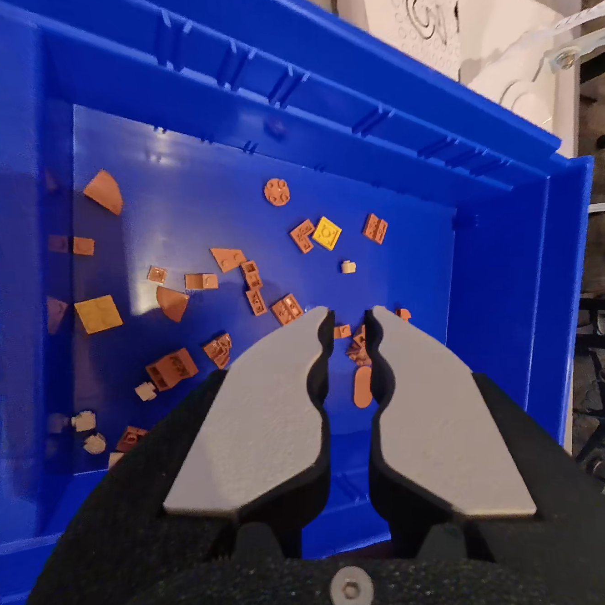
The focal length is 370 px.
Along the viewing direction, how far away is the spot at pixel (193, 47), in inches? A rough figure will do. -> 6 inches.
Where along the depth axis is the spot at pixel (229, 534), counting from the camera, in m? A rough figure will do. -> 0.06 meters.
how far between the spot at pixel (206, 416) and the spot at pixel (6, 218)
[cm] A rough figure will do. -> 12 centimeters.
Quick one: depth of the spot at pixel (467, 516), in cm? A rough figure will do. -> 6 centimeters.
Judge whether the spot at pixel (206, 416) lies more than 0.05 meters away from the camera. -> Yes.
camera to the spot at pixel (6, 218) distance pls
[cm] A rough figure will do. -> 15 centimeters.
